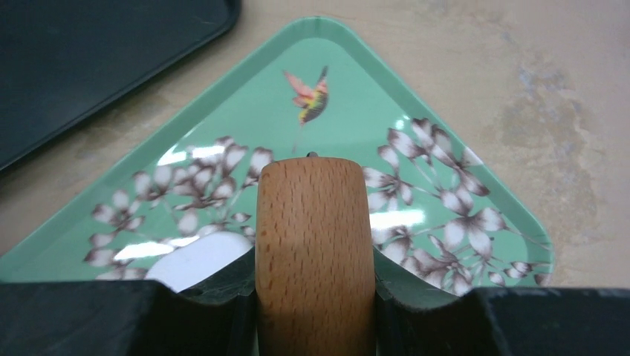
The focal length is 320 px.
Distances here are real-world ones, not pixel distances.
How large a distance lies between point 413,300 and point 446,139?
0.785 feet

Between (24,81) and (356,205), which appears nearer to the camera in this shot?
(356,205)

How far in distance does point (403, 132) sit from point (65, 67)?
310 millimetres

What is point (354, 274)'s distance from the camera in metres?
0.086

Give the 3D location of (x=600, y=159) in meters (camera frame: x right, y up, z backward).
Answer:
(0.255, 0.021, -0.290)

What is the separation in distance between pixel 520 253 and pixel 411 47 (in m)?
0.209

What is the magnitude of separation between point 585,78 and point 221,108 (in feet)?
1.114

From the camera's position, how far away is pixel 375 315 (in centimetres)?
7.3

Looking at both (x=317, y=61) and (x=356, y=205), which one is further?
(x=317, y=61)

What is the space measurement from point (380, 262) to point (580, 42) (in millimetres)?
346

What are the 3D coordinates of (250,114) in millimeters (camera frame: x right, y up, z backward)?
(-62, 60, -286)

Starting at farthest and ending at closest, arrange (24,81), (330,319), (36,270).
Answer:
1. (24,81)
2. (36,270)
3. (330,319)

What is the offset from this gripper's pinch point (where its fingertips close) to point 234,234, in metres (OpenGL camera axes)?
(-0.070, -0.017, -0.118)

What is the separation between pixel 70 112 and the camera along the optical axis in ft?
0.920

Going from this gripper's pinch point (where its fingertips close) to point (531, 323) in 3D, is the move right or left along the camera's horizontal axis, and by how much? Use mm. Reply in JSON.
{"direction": "right", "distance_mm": 23}

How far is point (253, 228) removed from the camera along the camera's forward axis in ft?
0.895

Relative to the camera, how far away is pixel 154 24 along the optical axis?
0.294 metres

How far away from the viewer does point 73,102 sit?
0.924 feet

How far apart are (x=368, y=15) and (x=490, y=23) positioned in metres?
0.117

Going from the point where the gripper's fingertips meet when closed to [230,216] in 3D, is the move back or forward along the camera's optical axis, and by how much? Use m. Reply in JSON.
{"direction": "forward", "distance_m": 0.125}

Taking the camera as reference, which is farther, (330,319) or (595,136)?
(595,136)

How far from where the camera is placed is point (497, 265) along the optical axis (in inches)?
10.82

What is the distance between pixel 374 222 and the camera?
0.907 ft

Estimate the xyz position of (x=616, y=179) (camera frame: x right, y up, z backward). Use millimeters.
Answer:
(267, 2, -288)

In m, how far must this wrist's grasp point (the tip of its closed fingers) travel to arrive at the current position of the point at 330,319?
0.068

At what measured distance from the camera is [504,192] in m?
0.270

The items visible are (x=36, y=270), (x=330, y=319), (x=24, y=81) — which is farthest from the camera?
(x=24, y=81)
